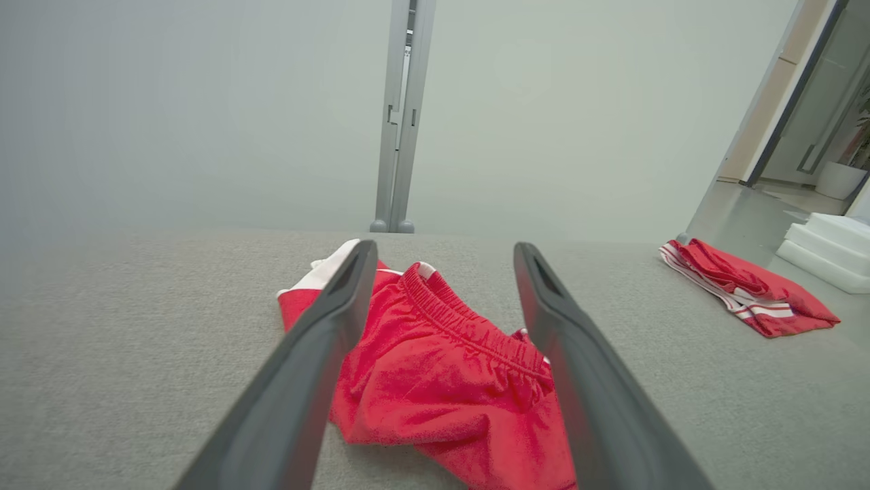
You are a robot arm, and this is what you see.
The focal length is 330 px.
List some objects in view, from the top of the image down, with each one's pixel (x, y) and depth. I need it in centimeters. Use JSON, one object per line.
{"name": "folded red cloth", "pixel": [774, 305], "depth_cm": 40.7}
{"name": "red shorts", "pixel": [427, 371], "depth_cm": 20.0}

